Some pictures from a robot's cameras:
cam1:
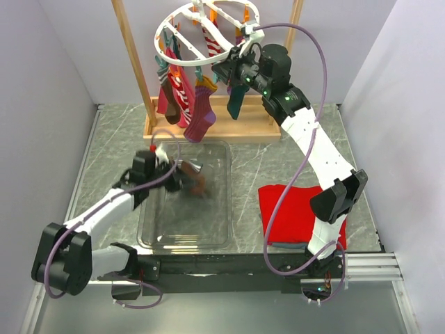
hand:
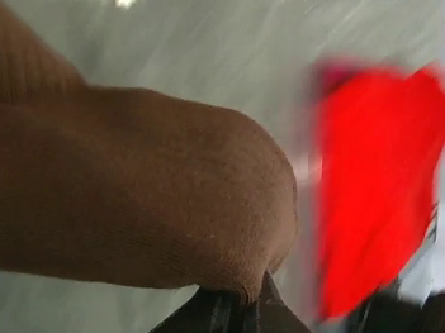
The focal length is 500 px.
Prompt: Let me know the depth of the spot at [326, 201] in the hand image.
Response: 402 mm

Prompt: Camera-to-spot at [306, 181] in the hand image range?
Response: 402 mm

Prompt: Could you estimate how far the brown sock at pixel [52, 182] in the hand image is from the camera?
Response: 139 mm

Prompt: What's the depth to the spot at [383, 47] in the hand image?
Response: 546 mm

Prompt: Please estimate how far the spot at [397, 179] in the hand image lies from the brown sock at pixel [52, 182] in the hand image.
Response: 421 mm

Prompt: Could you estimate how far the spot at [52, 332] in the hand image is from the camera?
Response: 257 mm

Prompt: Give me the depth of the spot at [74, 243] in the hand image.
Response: 135 mm

